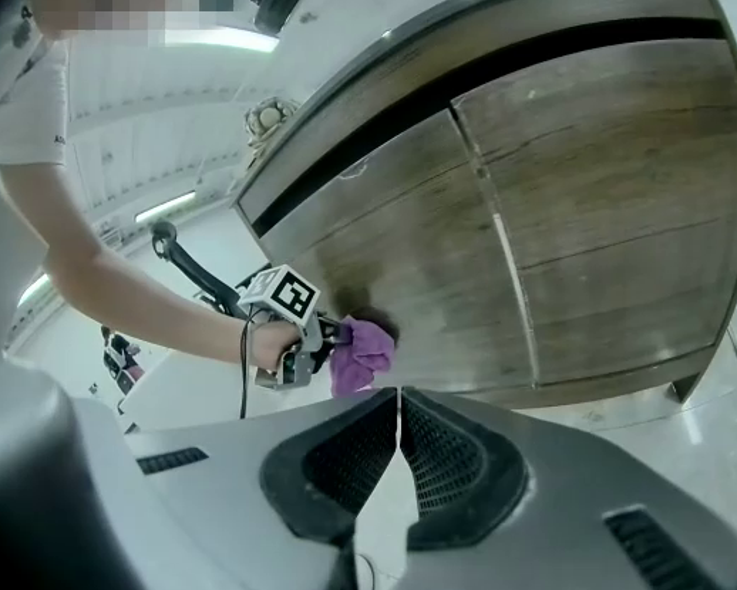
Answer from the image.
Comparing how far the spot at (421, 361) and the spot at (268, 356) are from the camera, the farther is the spot at (421, 361).
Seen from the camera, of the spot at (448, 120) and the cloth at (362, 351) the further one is the cloth at (362, 351).
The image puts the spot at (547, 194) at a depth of 16 cm.
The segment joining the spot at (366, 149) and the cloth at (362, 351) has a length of 30 cm.
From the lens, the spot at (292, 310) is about 28 cm away.
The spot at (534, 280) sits 21 cm from the camera.
